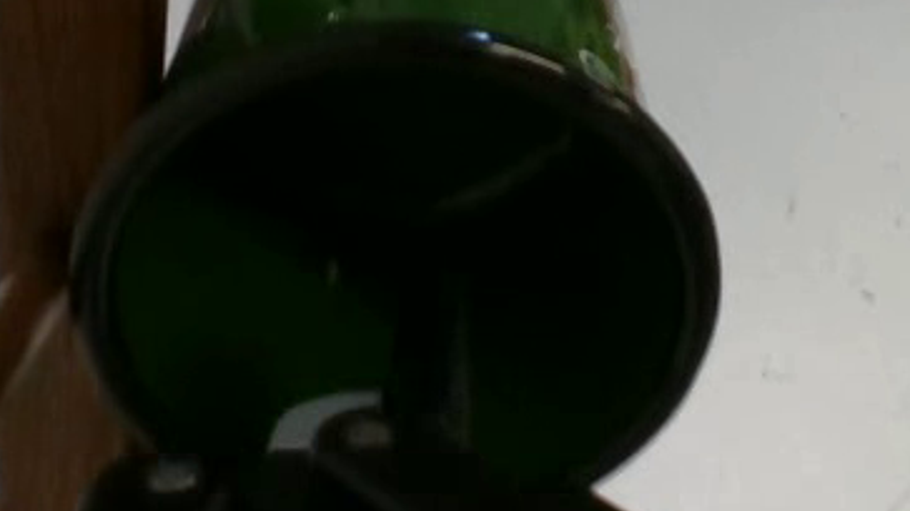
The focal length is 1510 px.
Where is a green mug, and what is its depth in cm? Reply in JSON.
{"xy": [399, 184], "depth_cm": 27.9}
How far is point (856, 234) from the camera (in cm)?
60.1
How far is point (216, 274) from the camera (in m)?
0.255
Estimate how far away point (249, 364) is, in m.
0.249
